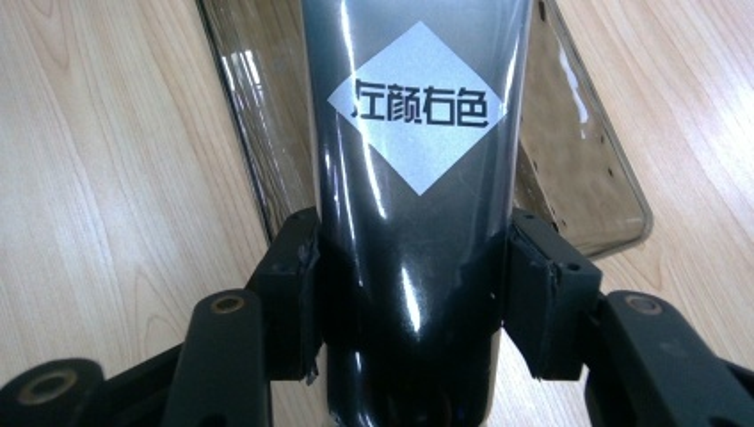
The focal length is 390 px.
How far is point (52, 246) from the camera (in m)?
0.232
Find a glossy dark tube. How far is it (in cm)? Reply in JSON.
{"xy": [413, 178], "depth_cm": 7.4}
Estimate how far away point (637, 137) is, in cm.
24.5
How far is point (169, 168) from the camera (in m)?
0.239
